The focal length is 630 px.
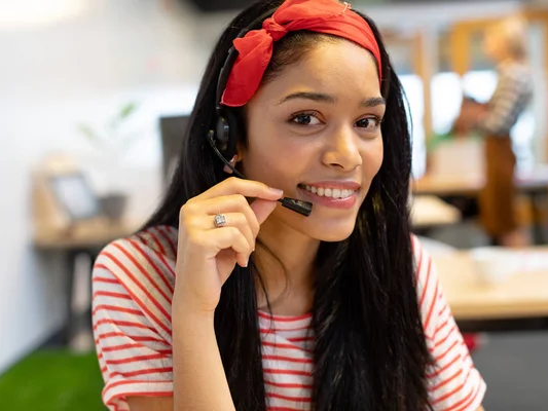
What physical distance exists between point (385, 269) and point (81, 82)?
3.69m

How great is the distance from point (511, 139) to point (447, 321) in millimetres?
3902

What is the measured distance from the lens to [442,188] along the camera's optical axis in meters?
5.22

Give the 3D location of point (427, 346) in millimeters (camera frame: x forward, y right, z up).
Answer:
(1125, 272, -251)

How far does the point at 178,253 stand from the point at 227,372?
24 centimetres

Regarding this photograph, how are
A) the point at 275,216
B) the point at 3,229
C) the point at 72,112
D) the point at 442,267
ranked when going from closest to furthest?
the point at 275,216 → the point at 442,267 → the point at 3,229 → the point at 72,112

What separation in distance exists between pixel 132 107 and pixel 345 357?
2721mm

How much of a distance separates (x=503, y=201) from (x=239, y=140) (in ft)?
13.8

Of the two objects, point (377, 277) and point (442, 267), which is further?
point (442, 267)

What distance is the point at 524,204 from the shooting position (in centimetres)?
667

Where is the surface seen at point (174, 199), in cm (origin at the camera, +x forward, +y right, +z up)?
(112, -18, 1)

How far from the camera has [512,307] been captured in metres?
1.72

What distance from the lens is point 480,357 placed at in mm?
1789

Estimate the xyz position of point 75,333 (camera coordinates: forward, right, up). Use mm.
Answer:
(3782, -1183, -763)

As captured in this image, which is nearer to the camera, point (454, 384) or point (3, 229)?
point (454, 384)

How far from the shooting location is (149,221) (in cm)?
113

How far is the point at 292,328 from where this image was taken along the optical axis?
1.08 m

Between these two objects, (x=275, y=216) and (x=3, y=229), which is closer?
(x=275, y=216)

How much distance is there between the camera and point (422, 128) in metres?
9.01

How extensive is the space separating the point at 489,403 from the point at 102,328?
1004 millimetres

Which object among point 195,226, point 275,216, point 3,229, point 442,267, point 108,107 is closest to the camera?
point 195,226

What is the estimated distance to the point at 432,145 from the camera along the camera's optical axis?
6018 mm

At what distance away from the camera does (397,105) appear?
1.11m
